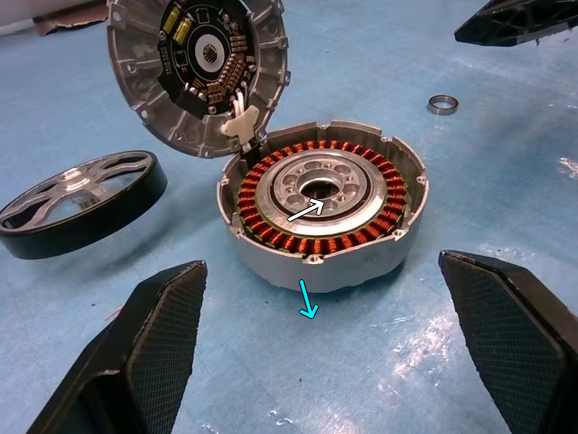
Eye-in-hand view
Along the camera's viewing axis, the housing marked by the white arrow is 16.1 centimetres out.
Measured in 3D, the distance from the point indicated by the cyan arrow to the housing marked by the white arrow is 5.1 centimetres.
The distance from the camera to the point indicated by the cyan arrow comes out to 15.9 centimetres.
